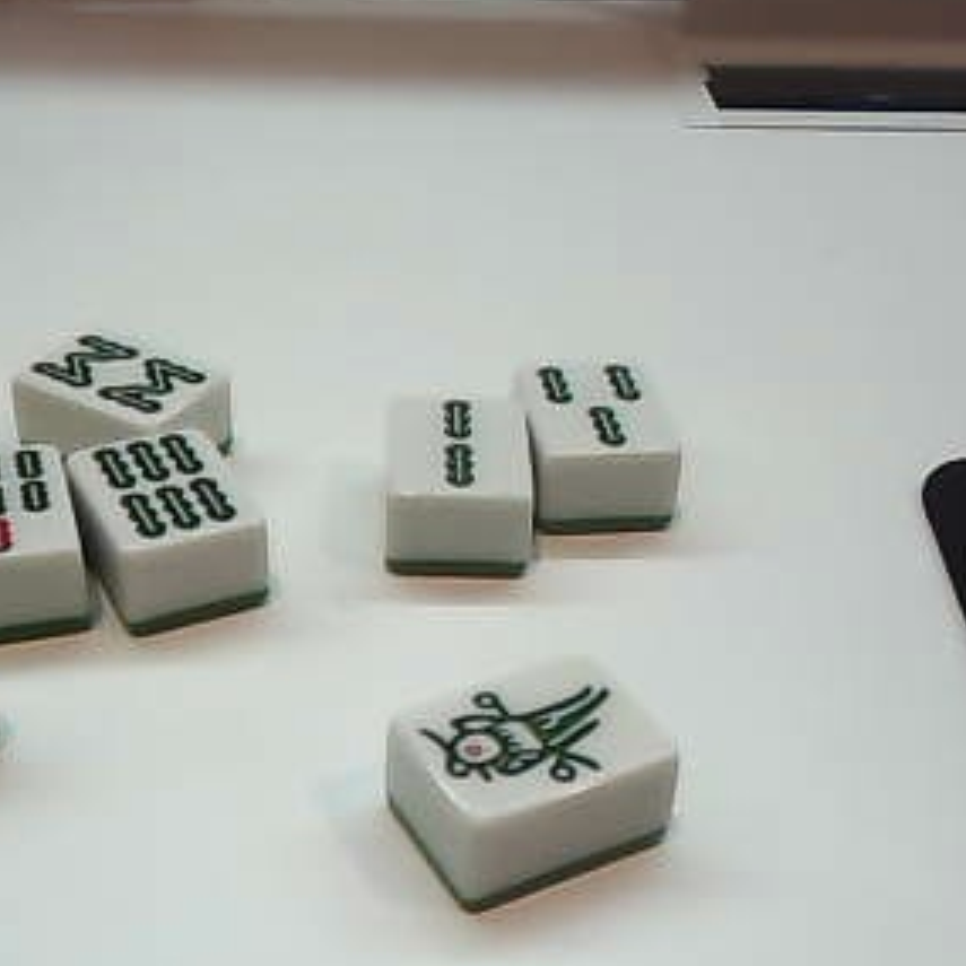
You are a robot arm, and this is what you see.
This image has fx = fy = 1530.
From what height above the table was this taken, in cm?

20.2 cm

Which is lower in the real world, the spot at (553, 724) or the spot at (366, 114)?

the spot at (366, 114)

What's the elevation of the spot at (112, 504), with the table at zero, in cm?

2.2 cm

